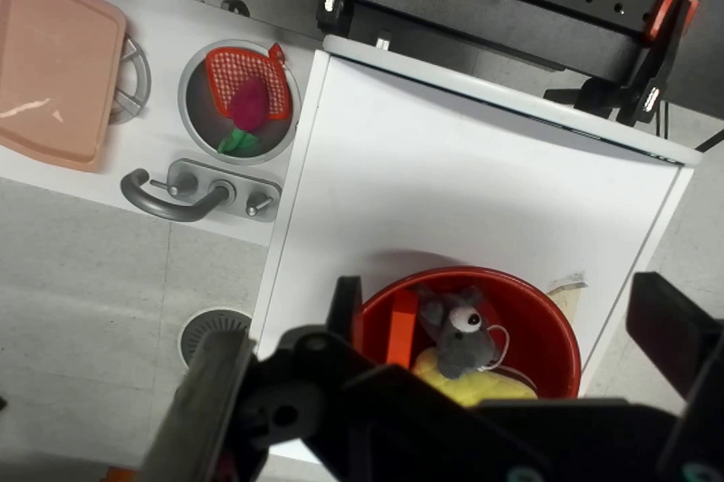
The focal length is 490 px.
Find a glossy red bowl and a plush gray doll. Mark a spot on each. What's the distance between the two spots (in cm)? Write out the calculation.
Glossy red bowl: at (518, 308), depth ~ 33.3 cm
Plush gray doll: at (452, 322), depth ~ 30.5 cm
Difference across the image ~ 4.7 cm
Depth difference = 33.3 - 30.5 = 2.8 cm
Straight-line distance = sqrt(difference across the image**2 + depth difference**2) = sqrt(4.7**2 + 2.8**2) = 5.5 cm
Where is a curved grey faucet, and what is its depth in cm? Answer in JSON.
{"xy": [155, 206], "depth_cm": 54.9}
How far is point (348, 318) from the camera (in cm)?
12.8
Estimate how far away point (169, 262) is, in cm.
119.5
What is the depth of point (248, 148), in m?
0.691
